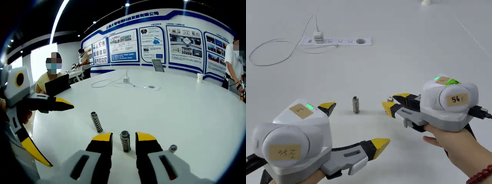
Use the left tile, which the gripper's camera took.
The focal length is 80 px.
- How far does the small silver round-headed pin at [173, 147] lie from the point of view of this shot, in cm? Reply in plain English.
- Relative to the camera, the small silver round-headed pin at [173, 147] sits at a depth of 8 cm.
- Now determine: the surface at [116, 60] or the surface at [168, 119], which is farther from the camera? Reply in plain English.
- Of the surface at [116, 60] and the surface at [168, 119], the camera is farther from the surface at [116, 60].
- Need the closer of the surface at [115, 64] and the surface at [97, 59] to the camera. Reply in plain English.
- In this photo, of the surface at [115, 64] and the surface at [97, 59], the one closer to the camera is the surface at [115, 64].
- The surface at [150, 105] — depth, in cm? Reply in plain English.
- The distance from the camera to the surface at [150, 105] comes out to 28 cm.
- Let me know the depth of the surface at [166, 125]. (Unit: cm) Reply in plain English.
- In this image, the depth of the surface at [166, 125] is roughly 18 cm.
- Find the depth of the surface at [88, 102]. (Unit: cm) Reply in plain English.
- The camera is separated from the surface at [88, 102] by 33 cm.
